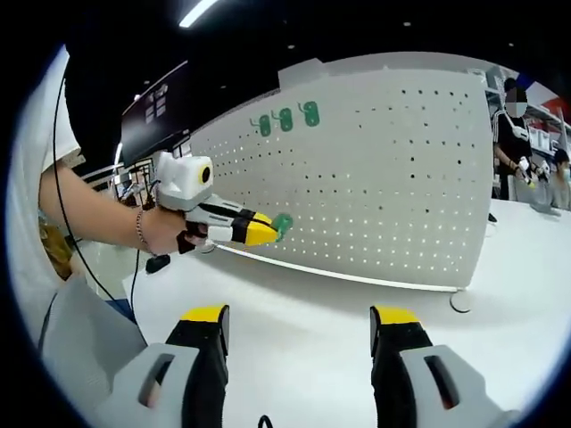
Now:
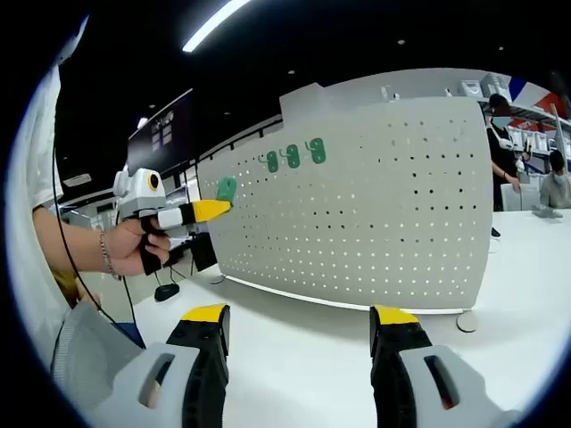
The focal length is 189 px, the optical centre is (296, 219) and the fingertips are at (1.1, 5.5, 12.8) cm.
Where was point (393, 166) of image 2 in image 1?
[389, 131]
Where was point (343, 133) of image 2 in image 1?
[338, 97]
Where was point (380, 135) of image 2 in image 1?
[376, 100]
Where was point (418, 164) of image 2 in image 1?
[415, 131]
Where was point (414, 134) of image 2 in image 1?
[412, 101]
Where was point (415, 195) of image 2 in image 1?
[411, 162]
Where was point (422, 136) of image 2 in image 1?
[420, 105]
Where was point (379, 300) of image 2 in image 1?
[372, 272]
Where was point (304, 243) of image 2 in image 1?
[295, 209]
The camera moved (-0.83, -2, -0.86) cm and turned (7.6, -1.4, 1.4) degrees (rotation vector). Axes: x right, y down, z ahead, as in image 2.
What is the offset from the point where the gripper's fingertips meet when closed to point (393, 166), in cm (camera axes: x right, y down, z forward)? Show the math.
Same point in image 1: (389, 131)
Lens distortion: too large to triangulate
Depth by eye ≈ 25.3 cm
Right of the camera ≈ 14.9 cm
Down from the camera ≈ -8.1 cm
Offset = (right, down, depth) - fingertips = (14.9, -8.1, 25.3) - (1.1, 5.5, 12.8) = (13.8, -13.6, 12.5) cm
Would closing now pinch that exact spot? no
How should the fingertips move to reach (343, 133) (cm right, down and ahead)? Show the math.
Same point in image 1: (338, 97)
Lens distortion: too large to triangulate
Depth by eye ≈ 28.0 cm
Right of the camera ≈ 7.8 cm
Down from the camera ≈ -14.1 cm
Offset = (right, down, depth) - fingertips = (7.8, -14.1, 28.0) - (1.1, 5.5, 12.8) = (6.7, -19.6, 15.2) cm
Would closing now pinch that exact spot? no
